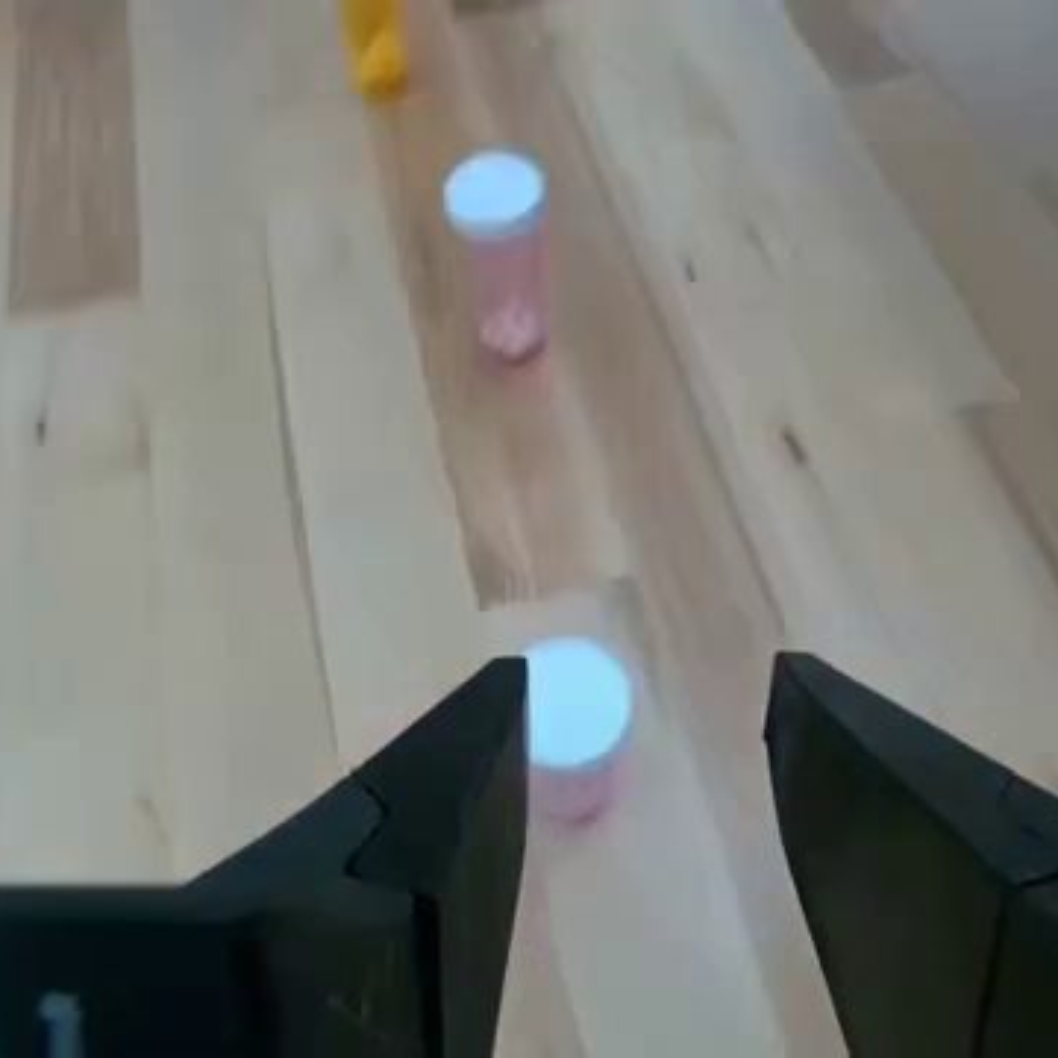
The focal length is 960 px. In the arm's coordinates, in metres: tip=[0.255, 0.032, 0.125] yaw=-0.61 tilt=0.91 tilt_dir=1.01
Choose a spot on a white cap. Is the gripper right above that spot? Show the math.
White cap: pixel (574, 721)
Spot straight below the gripper: (645, 911)
Gap right in the picture ≈ -0.013 m
Gap up in the picture ≈ 0.026 m
Picture right, in the arm's axes = (cos(yaw), sin(yaw)) = (cos(-0.61), sin(-0.61)) = (0.820, -0.573)
Picture up, in the arm's axes = (-sin(yaw), cos(yaw)) = (0.573, 0.820)
Move = gap right × picture right + gap up × picture up = -0.013 × (0.820, -0.573) + 0.026 × (0.573, 0.820) = (0.004, 0.029) m
New position = tip + move = (0.255, 0.032) + (0.004, 0.029) = (0.259, 0.061) m
Distance to move = √(0.004² + 0.029²) = 0.029 m
Lined up (within 0.02 m)? 0.029 ≥ 0.02, so no
